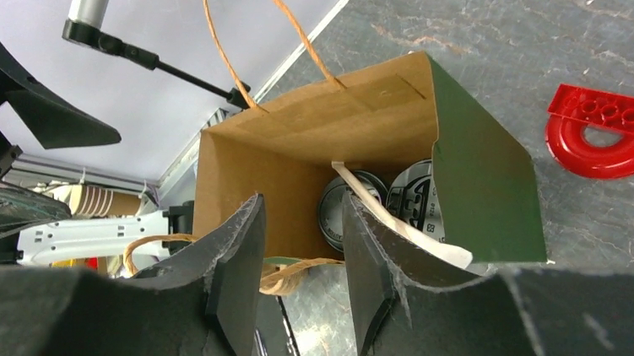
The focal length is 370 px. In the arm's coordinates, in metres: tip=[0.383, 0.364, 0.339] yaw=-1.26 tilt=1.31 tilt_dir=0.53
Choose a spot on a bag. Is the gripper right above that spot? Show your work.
Bag: at (365, 118)
Where the gripper would land: (501, 256)
Gap right in the picture ~ -0.036 m
Gap up in the picture ~ 0.094 m
Picture right, in the arm's axes = (cos(yaw), sin(yaw)) = (cos(-1.26), sin(-1.26)) = (0.306, -0.952)
Picture up, in the arm's axes = (-sin(yaw), cos(yaw)) = (0.952, 0.306)
Move = gap right * picture right + gap up * picture up = -0.036 * (0.306, -0.952) + 0.094 * (0.952, 0.306) = (0.078, 0.063) m
Goal = tip + move = (0.383, 0.364) + (0.078, 0.063) = (0.461, 0.427) m
Distance to move = sqrt(0.078**2 + 0.063**2) = 0.100 m
Lined up (within 0.02 m)? 0.100 >= 0.02, so no
